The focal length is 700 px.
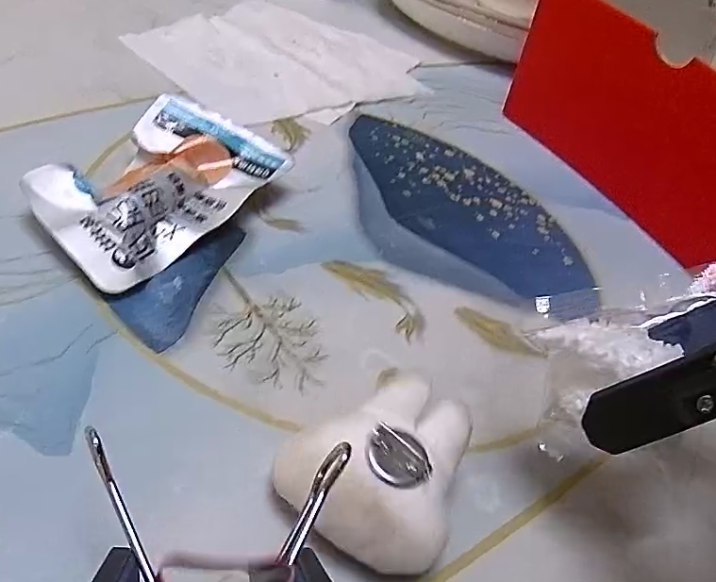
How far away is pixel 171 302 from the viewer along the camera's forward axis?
0.26 meters

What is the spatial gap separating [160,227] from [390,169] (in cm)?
14.3

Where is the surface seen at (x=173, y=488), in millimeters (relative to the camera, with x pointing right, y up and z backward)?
(-54, -58, -197)

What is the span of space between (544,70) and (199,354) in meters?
0.32

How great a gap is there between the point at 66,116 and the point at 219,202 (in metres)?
0.12

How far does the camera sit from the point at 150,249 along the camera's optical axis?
10.63 inches

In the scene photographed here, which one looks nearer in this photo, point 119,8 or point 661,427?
point 661,427

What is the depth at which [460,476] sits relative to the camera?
0.23m

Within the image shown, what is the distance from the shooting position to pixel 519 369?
0.916 ft

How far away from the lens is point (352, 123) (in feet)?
1.35

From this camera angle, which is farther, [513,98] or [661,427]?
[513,98]

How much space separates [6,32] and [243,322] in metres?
0.32

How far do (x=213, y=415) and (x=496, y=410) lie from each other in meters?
0.10

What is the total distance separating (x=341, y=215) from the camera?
33.0 centimetres

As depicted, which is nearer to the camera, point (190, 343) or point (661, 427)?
point (661, 427)

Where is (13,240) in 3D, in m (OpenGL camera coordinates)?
(-0.138, 0.024, -0.264)

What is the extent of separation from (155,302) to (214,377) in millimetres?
42

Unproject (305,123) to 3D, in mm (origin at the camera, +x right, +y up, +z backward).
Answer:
(-27, 96, -396)

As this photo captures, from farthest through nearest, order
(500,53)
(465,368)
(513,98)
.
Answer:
(500,53)
(513,98)
(465,368)

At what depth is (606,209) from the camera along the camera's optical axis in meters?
0.41

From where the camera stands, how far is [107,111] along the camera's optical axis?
0.36 m

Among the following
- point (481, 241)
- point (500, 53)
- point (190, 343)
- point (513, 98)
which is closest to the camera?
point (190, 343)

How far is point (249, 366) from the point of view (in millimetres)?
243
